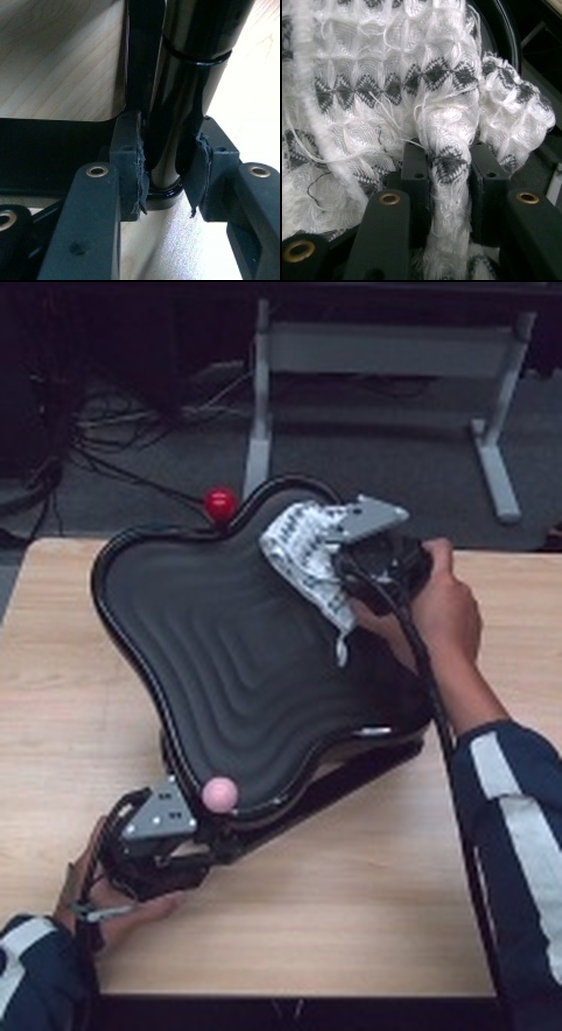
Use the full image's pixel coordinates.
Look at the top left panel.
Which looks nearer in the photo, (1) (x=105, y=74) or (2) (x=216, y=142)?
(2) (x=216, y=142)

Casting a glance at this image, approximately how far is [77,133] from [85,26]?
0.10m

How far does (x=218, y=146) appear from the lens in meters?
0.08

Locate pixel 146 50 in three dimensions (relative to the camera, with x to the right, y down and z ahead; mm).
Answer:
(4, -58, 164)

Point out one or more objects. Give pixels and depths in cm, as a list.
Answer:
- black post (173, 117): 7.8 cm

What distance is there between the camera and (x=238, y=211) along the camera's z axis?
0.07 metres

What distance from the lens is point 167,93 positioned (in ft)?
0.24

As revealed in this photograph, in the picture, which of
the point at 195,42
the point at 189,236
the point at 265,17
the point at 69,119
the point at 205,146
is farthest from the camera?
the point at 265,17

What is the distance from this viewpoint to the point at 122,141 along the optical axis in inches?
3.35

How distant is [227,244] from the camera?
10.9 cm

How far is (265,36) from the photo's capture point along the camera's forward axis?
19.6cm

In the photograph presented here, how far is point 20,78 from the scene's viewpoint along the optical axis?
0.15 m

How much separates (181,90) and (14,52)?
0.14 metres

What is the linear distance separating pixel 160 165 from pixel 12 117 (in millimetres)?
90

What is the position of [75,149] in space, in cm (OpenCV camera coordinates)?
(-2.9, 0.4, 11.3)

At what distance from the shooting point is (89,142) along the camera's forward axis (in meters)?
0.12

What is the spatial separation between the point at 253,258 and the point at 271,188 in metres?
0.02

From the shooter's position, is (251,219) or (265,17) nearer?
(251,219)
